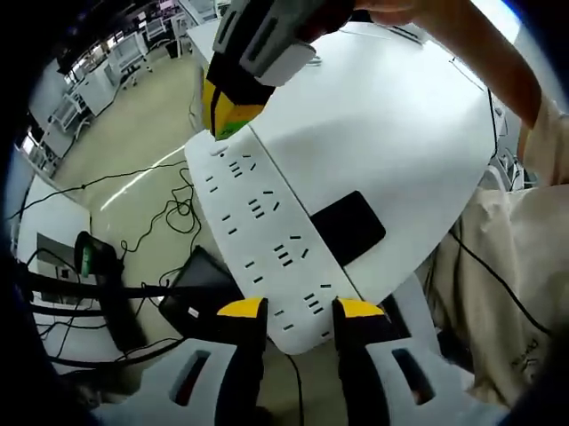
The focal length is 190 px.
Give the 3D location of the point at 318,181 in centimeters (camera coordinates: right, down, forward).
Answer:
(2.0, -2.9, 16.8)

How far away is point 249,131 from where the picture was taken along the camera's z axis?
0.17m

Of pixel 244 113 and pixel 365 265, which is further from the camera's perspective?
pixel 365 265

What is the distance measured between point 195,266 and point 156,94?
1.98 meters

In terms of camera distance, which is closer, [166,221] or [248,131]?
[248,131]

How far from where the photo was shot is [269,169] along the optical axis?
6.04 inches

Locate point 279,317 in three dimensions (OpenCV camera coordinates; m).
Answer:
(-0.012, 0.074, 0.119)

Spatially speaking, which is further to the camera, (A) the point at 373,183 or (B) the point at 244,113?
(A) the point at 373,183

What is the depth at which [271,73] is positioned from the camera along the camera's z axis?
0.08 m

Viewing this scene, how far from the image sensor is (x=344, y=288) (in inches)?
4.91

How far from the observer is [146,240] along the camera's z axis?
0.83m

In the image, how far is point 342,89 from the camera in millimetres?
225

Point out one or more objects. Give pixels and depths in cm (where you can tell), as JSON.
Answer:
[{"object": "black flat rectangle", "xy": [348, 226], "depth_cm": 15.4}, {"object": "beige sleeve", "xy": [548, 149]}, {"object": "long white power strip", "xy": [267, 231], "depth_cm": 13.8}, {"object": "white table", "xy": [391, 133], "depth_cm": 20.0}]

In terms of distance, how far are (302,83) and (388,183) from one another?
183mm

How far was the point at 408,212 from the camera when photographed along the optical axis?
16.4 cm

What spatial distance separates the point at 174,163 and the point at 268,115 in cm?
112.6

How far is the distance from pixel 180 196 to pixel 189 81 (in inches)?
58.13

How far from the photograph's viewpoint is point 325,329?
11.5 centimetres
